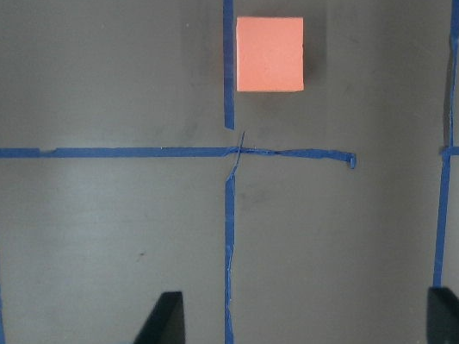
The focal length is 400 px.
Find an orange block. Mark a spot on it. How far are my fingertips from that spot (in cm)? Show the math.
Where the fingertips would meet: pixel (302, 298), depth ≈ 16.0 cm
Orange block: pixel (269, 41), depth ≈ 34.1 cm
Forward = object depth − fingertip depth = 34.1 − 16.0 = 18.1 cm
Right of the fingertips ≈ -1.4 cm
Down from the fingertips ≈ -15.4 cm
Total distance = √(forward² + right² + down²) = √(18.1² + (-1.4)² + (-15.4)²) = 23.8 cm
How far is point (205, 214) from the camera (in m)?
0.420
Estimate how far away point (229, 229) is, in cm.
42.5
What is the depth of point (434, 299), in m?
0.139
